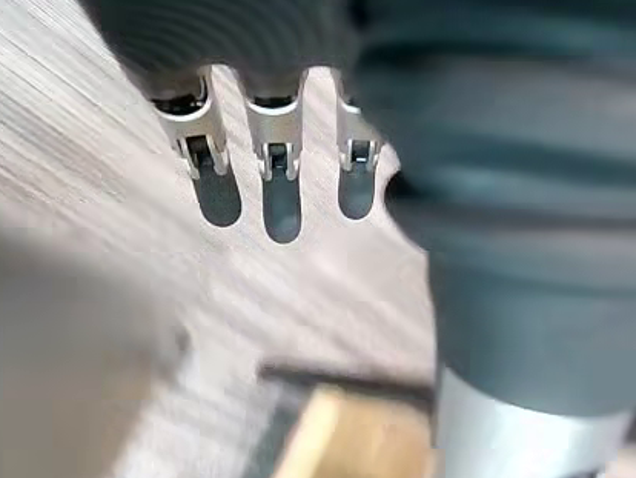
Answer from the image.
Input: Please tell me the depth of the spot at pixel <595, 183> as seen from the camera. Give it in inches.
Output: around 1.8 inches
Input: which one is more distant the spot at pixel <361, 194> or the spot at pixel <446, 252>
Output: the spot at pixel <361, 194>
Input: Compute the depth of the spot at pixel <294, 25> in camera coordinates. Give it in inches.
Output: around 2.6 inches
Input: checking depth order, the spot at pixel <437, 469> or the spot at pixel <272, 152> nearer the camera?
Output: the spot at pixel <437, 469>
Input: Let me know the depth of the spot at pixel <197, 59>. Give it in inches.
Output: around 3.4 inches
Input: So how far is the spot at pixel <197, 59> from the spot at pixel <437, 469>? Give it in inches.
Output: around 3.2 inches
